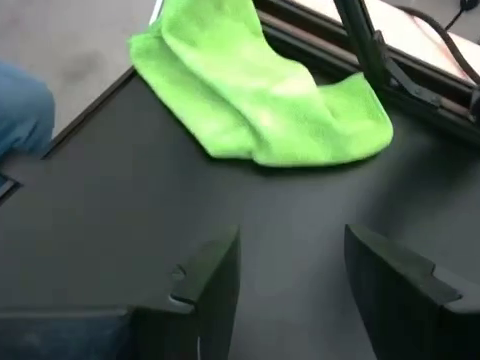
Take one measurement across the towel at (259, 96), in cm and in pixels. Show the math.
Physical span: about 24.2 cm
Edges: (150, 24), (356, 160)
Span in pixels = sqrt((356 - 150)^2 + (160 - 24)^2) = 247 px
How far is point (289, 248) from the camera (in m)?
0.271
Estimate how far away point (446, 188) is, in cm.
32.5
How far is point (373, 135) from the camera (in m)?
0.321
